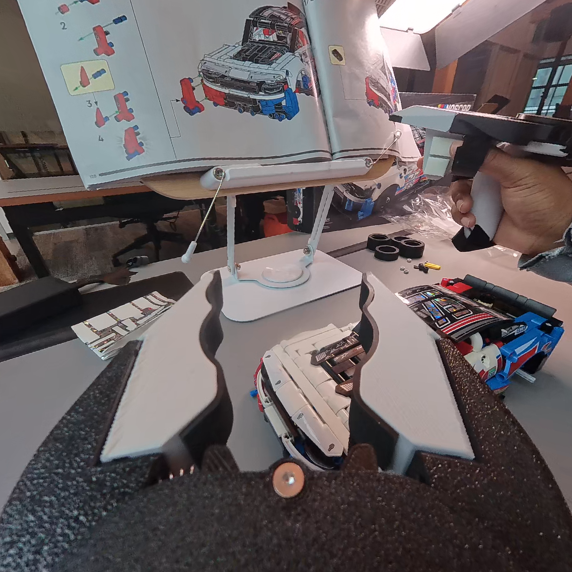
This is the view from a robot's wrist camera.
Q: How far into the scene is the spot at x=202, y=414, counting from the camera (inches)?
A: Approx. 2.6 in.
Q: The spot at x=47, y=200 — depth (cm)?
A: Approx. 129.3 cm.
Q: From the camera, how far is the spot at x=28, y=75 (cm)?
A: Approx. 273.5 cm.
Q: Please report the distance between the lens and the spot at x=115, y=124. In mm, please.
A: Approx. 255 mm.
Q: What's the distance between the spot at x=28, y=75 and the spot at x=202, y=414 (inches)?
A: Approx. 158.1 in.
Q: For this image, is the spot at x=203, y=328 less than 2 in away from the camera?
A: No.
